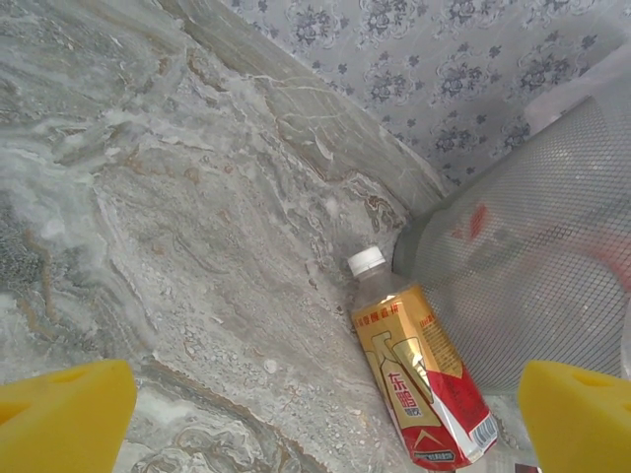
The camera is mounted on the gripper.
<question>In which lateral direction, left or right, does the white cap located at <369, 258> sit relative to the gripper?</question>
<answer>right</answer>
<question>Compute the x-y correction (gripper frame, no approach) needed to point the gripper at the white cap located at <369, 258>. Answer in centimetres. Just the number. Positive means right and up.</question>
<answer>3.8, -8.9</answer>
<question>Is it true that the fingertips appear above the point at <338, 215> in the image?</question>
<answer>no</answer>
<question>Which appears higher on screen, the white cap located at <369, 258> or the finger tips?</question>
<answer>the white cap located at <369, 258></answer>
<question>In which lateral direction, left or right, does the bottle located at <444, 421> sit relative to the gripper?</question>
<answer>right</answer>
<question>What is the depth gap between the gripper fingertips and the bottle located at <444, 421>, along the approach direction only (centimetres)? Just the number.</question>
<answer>13.4</answer>
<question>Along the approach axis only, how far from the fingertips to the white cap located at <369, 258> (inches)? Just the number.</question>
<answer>8.8</answer>
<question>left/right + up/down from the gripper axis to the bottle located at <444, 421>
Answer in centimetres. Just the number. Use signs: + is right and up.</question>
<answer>9.1, -17.9</answer>
